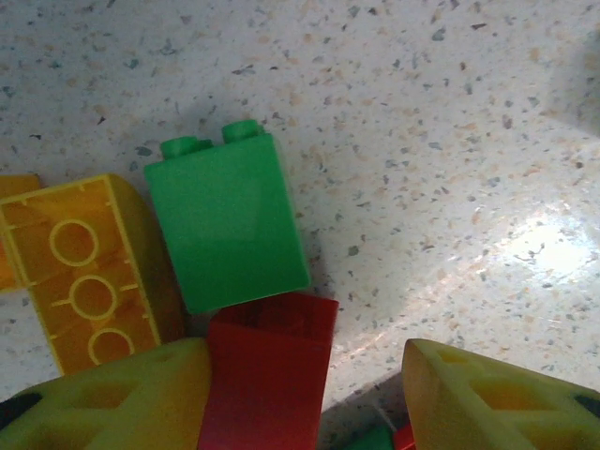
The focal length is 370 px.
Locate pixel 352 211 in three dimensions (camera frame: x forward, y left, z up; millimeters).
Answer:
(118, -17, 4)

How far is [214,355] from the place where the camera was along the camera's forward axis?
0.308 feet

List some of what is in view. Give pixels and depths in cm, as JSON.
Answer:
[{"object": "red brick", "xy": [267, 375], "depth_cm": 9.3}, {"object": "bench", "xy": [422, 141], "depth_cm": 11.4}, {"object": "yellow brick", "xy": [80, 272], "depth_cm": 10.9}, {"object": "green brick", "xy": [230, 225], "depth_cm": 8.7}]

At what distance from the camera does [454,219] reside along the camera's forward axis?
11.8 centimetres

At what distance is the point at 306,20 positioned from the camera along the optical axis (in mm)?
108

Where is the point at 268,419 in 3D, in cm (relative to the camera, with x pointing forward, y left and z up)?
(9.4, 0.8, -5.1)

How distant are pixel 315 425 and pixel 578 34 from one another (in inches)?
5.34

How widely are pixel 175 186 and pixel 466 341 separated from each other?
108mm

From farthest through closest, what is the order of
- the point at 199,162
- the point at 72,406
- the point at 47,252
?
the point at 47,252 > the point at 199,162 > the point at 72,406

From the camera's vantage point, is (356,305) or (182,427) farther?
(356,305)

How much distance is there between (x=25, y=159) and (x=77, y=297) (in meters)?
0.050

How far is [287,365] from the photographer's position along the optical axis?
0.093 meters

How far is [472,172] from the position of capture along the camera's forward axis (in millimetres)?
116

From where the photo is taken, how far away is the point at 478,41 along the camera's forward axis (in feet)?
0.357

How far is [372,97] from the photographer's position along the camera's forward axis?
112 mm

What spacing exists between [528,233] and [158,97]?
0.126 metres

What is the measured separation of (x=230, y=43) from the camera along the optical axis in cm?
10.9

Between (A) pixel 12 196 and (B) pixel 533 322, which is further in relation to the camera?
(B) pixel 533 322
